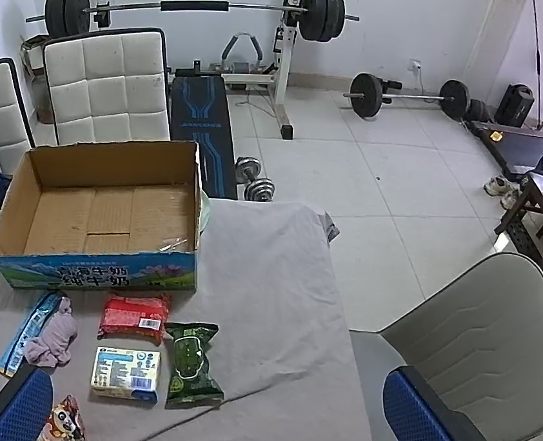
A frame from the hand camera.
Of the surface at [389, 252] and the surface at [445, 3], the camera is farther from the surface at [445, 3].
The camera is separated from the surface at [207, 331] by 0.54 m.
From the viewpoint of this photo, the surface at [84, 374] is 0.50 m away.
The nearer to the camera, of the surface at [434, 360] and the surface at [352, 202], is the surface at [434, 360].
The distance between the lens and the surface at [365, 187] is 1.98 m.
